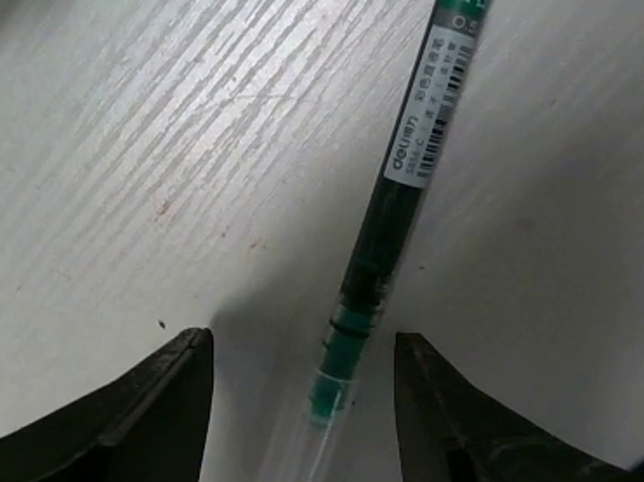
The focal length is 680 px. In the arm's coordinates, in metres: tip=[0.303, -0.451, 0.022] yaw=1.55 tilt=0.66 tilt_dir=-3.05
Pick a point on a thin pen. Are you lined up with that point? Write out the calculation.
Thin pen: pixel (419, 160)
Where the gripper would land if it went straight down: (303, 341)
Error right in the picture ≈ 0.024 m
Error up in the picture ≈ 0.041 m
Picture right, in the arm's axes = (cos(yaw), sin(yaw)) = (cos(1.55), sin(1.55)) = (0.021, 1.000)
Picture up, in the arm's axes = (-sin(yaw), cos(yaw)) = (-1.000, 0.021)
Move = error right × picture right + error up × picture up = 0.024 × (0.021, 1.000) + 0.041 × (-1.000, 0.021) = (-0.040, 0.025) m
Goal = tip + move = (0.303, -0.451) + (-0.040, 0.025) = (0.263, -0.426) m
Length of the move = √((-0.040)² + 0.025²) = 0.047 m
Lined up (within 0.02 m)? 0.047 ≥ 0.02, so no
